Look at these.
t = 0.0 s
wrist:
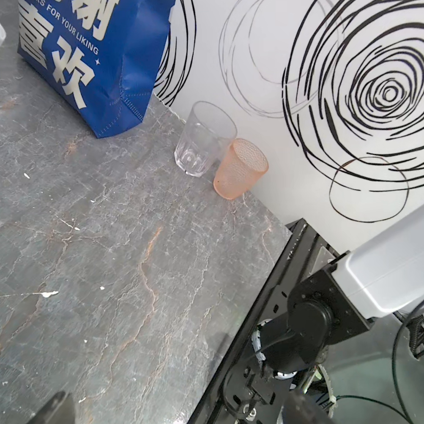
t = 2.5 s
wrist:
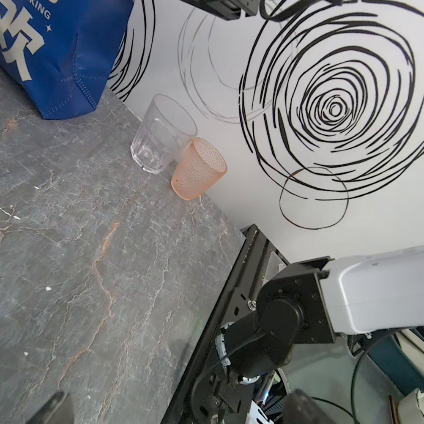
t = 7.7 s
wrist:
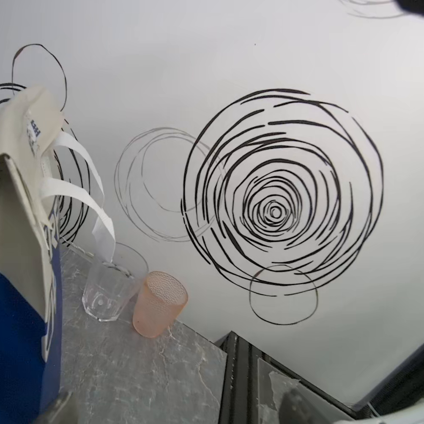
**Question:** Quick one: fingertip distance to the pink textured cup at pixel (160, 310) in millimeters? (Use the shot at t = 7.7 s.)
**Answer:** 323 millimetres

